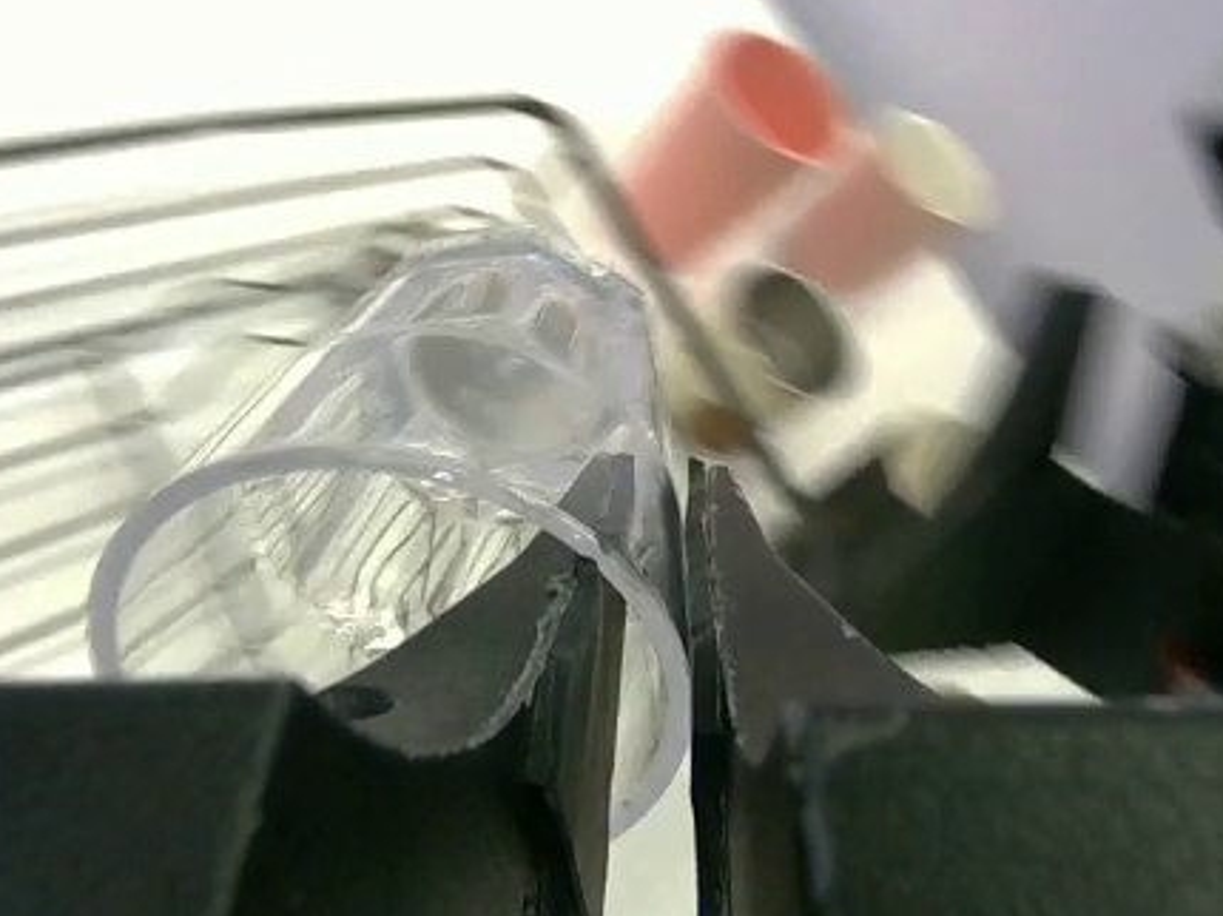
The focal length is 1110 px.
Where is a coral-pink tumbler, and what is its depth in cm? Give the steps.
Pixel: (746, 152)
Opposite edges: (681, 88), (768, 197)
Size in the image = √((768 − 681)² + (197 − 88)²) = 139 px
Actual size ≈ 7.2 cm
Depth = focal length × actual size / size in the image = 1110 × 7.2 / 139 = 57.5 cm
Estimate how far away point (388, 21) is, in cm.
62.1
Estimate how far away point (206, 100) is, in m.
0.524
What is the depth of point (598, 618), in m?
0.110
